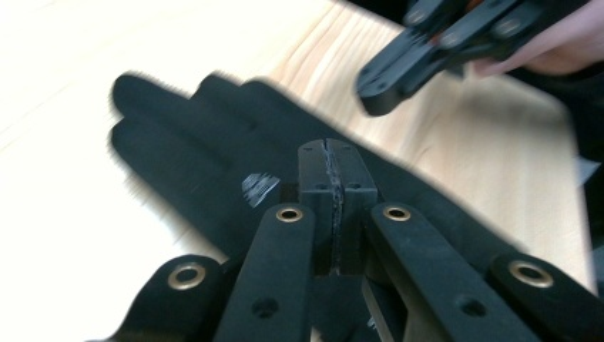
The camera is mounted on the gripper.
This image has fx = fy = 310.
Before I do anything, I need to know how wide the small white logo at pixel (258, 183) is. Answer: That'd be about 16 millimetres.
